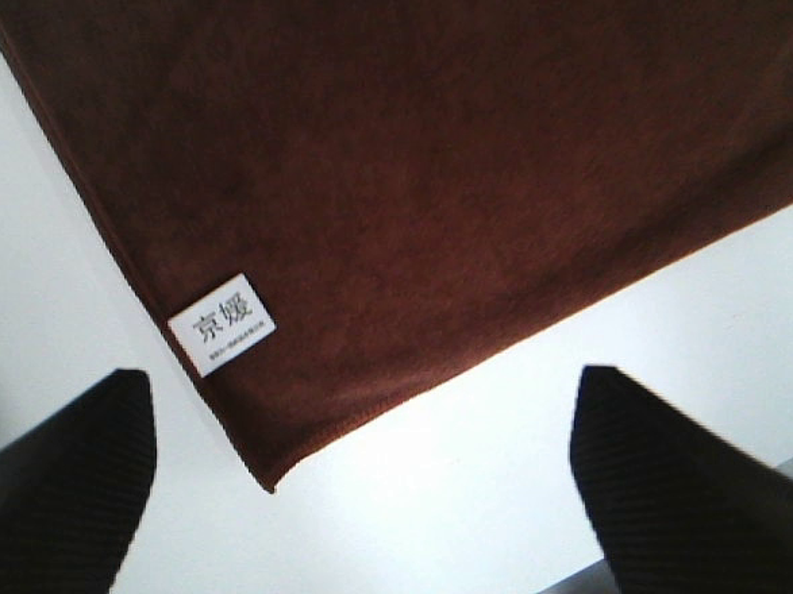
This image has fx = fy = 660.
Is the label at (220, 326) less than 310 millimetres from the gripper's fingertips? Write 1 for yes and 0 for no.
1
